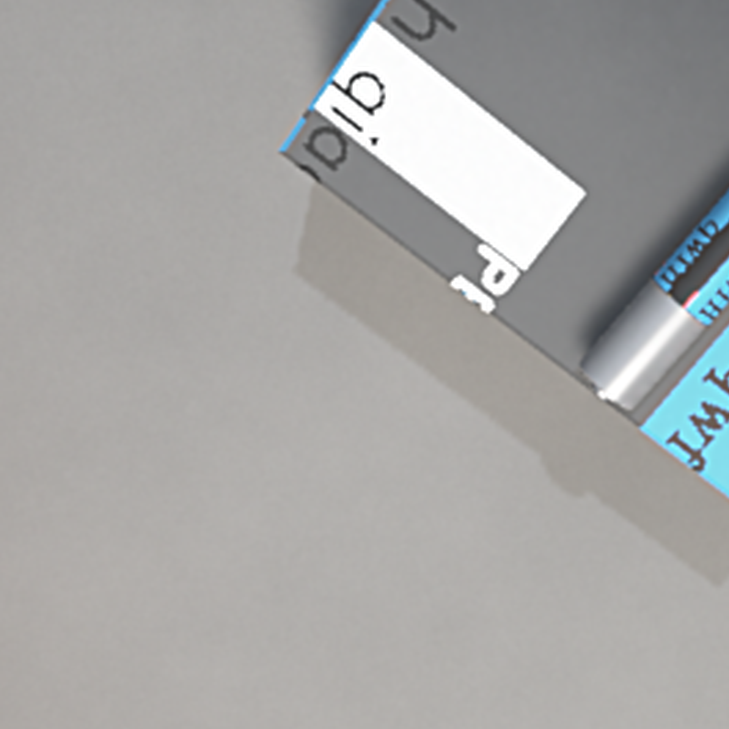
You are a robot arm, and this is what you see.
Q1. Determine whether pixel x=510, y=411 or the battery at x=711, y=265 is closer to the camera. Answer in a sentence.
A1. Of pixel x=510, y=411 and the battery at x=711, y=265, the camera is closer to the battery at x=711, y=265.

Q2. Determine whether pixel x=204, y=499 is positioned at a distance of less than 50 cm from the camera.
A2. Yes.

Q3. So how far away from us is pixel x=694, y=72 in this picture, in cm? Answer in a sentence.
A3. From where the picture was taken, pixel x=694, y=72 is about 16.9 cm away.

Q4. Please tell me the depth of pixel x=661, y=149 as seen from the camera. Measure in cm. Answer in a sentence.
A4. The range from the camera to pixel x=661, y=149 is 17.2 cm.

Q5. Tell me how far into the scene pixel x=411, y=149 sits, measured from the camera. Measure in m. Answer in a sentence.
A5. The distance between the lens and pixel x=411, y=149 is 0.176 m.

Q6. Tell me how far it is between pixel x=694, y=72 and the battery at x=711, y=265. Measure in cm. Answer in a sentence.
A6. Between pixel x=694, y=72 and the battery at x=711, y=265, the distance is 2.7 cm.

